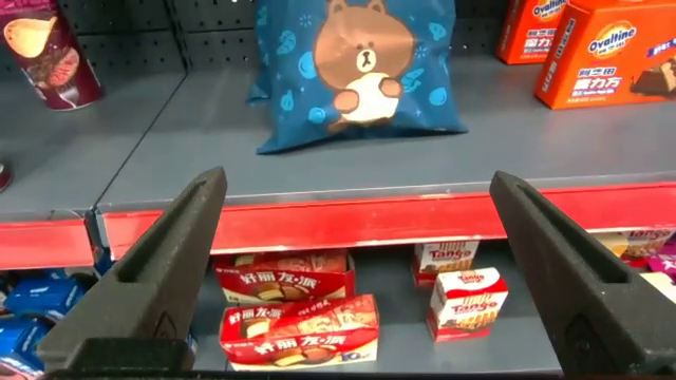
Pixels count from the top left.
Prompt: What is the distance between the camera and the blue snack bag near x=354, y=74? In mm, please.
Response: 311

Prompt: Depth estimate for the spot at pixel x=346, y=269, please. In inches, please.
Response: 23.9

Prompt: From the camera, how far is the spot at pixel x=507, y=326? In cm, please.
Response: 62.2

